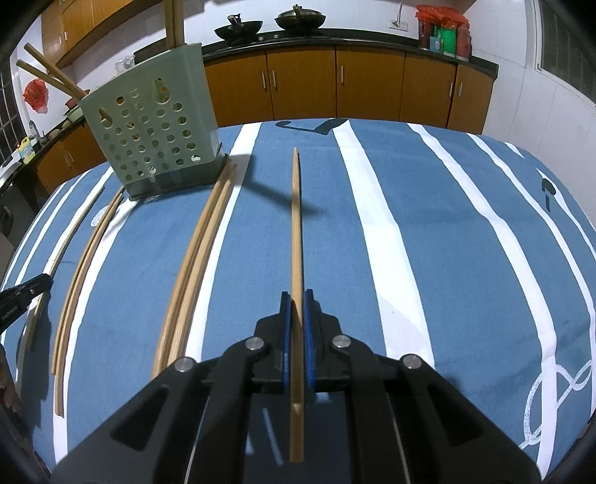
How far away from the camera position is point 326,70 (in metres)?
1.006

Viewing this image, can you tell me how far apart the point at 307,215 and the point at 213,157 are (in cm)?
11.3

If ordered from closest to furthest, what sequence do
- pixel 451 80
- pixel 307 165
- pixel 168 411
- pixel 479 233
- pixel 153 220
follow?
pixel 168 411, pixel 479 233, pixel 153 220, pixel 307 165, pixel 451 80

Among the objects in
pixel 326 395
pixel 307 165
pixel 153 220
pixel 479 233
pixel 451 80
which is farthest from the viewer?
pixel 451 80

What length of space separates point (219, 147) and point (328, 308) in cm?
19.5

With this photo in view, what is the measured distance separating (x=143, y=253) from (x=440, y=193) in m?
0.283

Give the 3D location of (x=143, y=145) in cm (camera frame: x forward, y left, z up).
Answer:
(17.4, 15.1, 9.6)

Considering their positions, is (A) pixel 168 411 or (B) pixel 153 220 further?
(B) pixel 153 220

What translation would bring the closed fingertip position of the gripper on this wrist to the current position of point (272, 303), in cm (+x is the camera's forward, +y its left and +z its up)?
(0.4, 1.5, 0.0)

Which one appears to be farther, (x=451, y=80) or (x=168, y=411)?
(x=451, y=80)

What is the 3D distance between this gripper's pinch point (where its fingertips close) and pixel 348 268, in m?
0.042

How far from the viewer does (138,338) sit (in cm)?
11.8

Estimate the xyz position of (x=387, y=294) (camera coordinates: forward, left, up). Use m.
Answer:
(0.131, -0.056, -0.032)

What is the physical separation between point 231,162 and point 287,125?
121 millimetres

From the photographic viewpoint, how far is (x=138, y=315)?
0.129m

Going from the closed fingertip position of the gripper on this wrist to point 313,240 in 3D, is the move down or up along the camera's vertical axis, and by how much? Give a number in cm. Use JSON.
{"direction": "up", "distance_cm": 3.8}

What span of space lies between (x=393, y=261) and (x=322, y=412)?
4.13 inches

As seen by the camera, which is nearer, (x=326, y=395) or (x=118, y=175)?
(x=326, y=395)

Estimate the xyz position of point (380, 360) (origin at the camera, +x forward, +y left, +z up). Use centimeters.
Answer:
(6.7, -2.9, -4.0)

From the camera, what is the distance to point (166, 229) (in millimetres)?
183

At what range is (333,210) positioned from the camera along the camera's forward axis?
0.182 meters

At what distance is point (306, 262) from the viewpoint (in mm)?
151

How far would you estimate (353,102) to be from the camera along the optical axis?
1.153 metres

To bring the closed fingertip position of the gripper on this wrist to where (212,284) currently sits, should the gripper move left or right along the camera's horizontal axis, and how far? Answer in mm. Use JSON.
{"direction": "left", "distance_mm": 57}

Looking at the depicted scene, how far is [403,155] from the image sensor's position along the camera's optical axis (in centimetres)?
23.8

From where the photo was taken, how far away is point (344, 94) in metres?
1.116

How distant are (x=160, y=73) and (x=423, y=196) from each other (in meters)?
0.257
